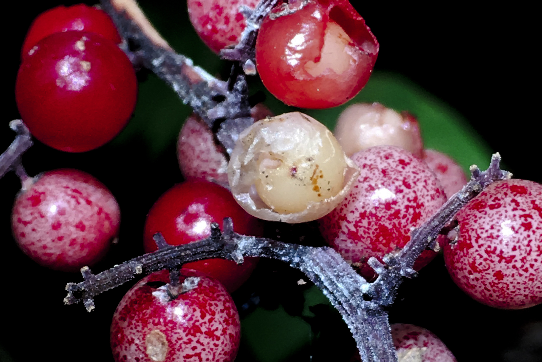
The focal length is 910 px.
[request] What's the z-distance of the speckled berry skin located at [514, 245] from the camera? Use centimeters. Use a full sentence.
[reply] Looking through the camera, the speckled berry skin located at [514, 245] is about 4.0 centimeters away.
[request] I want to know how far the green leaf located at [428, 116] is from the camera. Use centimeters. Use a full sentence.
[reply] Looking through the camera, the green leaf located at [428, 116] is about 5.4 centimeters away.
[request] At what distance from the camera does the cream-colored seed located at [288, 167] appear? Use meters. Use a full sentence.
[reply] Looking through the camera, the cream-colored seed located at [288, 167] is about 0.038 meters away.
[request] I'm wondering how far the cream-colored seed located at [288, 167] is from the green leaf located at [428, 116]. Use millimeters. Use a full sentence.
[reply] The real-world distance between the green leaf located at [428, 116] and the cream-colored seed located at [288, 167] is approximately 18 millimeters.
